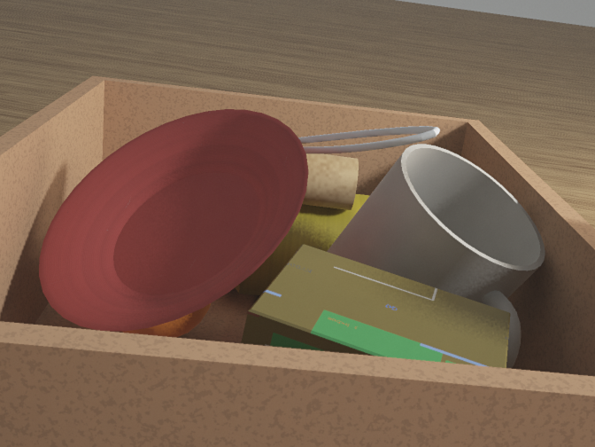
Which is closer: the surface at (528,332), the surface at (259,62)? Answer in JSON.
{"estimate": "surface at (528,332)"}
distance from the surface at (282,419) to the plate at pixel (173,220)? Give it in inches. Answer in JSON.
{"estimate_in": 8.3}
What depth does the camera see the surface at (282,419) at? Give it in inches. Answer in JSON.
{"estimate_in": 8.7}
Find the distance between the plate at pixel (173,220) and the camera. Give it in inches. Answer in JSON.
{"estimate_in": 16.3}
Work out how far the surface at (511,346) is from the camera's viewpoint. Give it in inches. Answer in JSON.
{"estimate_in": 14.0}
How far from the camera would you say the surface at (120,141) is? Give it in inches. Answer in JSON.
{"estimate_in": 23.2}
